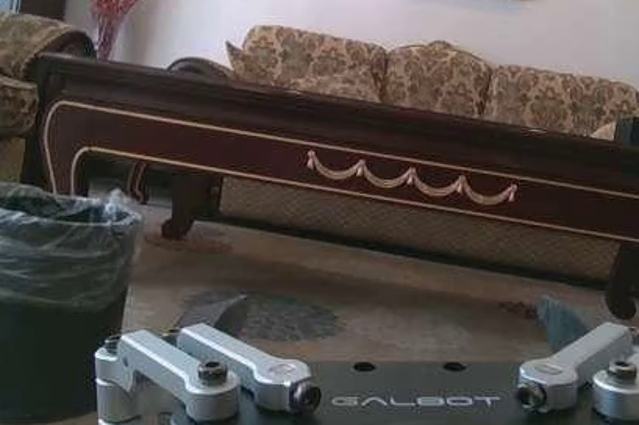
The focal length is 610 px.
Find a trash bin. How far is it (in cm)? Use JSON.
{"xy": [39, 258], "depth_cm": 75.3}
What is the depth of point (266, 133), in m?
1.34
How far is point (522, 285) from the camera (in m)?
2.30
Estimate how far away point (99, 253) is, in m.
0.79
